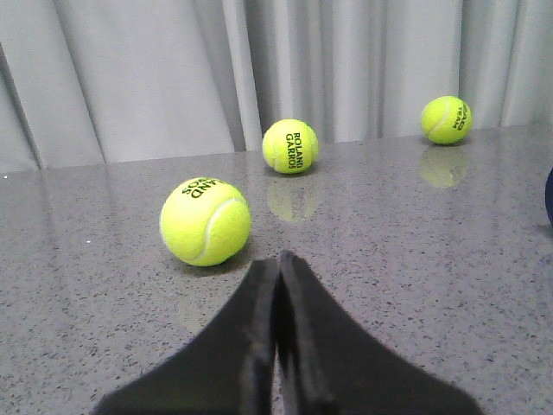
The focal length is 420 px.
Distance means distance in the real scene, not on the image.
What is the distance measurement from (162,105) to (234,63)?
123mm

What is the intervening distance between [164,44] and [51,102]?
0.601 feet

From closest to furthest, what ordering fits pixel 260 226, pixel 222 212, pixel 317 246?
pixel 222 212
pixel 317 246
pixel 260 226

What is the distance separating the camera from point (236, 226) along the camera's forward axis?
0.316m

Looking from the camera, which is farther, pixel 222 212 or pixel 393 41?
pixel 393 41

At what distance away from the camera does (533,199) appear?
0.400 meters

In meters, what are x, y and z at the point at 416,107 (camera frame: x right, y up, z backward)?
(0.215, 0.125, -0.659)

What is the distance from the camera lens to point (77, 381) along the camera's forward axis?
0.231 meters

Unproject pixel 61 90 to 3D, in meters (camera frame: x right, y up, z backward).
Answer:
(-0.307, 0.140, -0.610)

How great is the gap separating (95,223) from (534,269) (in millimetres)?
392

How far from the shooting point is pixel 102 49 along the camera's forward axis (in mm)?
605

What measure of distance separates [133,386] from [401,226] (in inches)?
13.26

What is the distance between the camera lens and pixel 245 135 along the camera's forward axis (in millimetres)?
660

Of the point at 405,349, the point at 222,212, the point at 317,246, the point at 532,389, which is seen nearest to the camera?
the point at 532,389

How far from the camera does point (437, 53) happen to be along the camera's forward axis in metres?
0.626

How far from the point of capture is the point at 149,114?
63.9 centimetres

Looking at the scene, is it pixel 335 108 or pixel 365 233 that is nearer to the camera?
pixel 365 233

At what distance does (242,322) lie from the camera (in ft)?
0.269

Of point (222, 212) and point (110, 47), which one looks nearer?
point (222, 212)

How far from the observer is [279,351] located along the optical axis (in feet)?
0.337

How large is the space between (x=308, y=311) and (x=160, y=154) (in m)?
0.610

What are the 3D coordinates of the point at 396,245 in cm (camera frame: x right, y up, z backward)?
(9.5, -4.6, -33.9)

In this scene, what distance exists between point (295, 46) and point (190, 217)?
40.3 cm
